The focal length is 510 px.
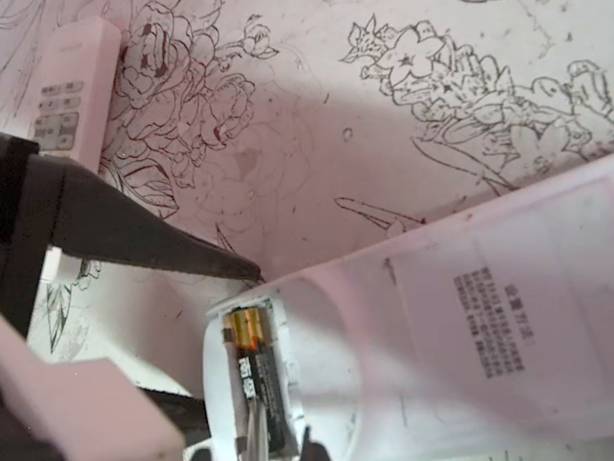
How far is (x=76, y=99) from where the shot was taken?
9.77 inches

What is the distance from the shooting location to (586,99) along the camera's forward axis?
0.477 ft

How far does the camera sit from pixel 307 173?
190mm

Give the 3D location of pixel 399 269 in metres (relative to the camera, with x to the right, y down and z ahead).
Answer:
(0.025, 0.010, 0.149)

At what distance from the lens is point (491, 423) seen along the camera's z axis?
0.134 m

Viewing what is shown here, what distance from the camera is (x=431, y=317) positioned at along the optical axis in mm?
143

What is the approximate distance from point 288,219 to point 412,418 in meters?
0.078

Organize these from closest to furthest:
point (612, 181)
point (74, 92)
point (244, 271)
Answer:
point (612, 181) → point (244, 271) → point (74, 92)

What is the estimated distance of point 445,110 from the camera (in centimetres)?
16.5

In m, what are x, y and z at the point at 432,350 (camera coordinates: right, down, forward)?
(0.032, 0.029, 0.142)

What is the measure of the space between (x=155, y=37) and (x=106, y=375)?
208 mm

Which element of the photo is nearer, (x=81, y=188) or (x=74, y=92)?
(x=81, y=188)

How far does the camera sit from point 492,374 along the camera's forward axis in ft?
0.441

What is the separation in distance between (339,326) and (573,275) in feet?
0.202

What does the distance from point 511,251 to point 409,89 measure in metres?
0.064

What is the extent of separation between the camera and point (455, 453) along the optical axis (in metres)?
0.138

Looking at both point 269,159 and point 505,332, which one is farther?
point 269,159

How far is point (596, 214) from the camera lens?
4.97 inches

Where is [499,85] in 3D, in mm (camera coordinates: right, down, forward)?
(57, -41, 158)

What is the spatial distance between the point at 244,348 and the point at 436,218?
0.074 metres

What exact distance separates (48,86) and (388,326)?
0.225m

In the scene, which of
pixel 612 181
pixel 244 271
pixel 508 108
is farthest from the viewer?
pixel 244 271

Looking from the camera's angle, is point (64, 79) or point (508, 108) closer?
point (508, 108)
